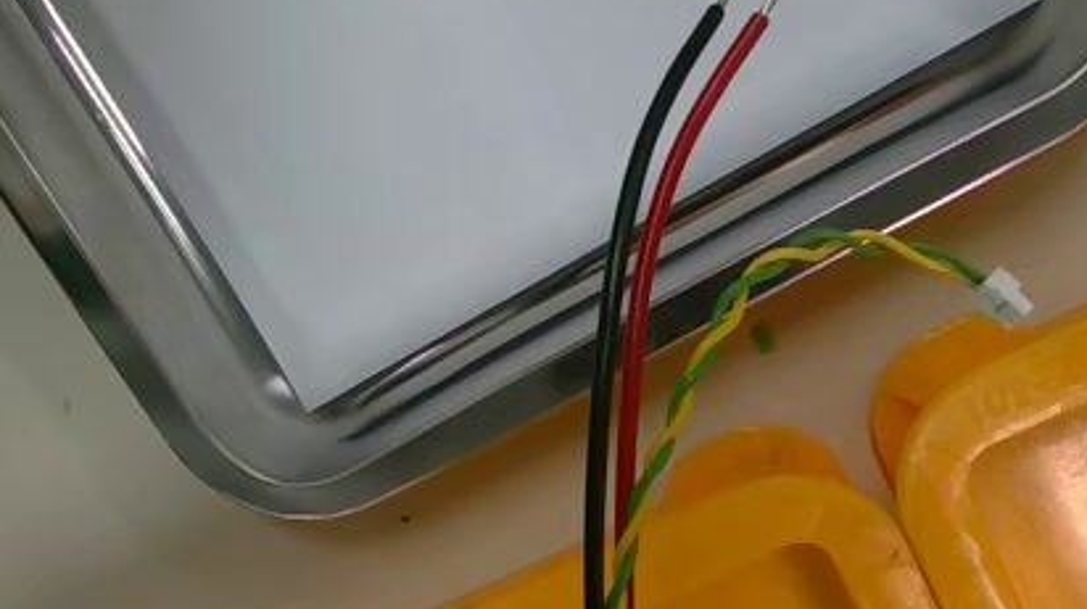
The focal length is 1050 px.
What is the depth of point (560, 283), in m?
0.268
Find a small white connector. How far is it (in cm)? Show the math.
Location: (1001, 296)
Endpoints: (984, 279), (1025, 320)
Size in the image = sqrt((1025 - 984)**2 + (320 - 279)**2) = 58 px
Physical size ~ 1.4 cm
Depth = focal length * physical size / size in the image = 1050 * 1.4 / 58 = 25.3 cm
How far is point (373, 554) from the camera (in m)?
0.297
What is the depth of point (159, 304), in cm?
25.7
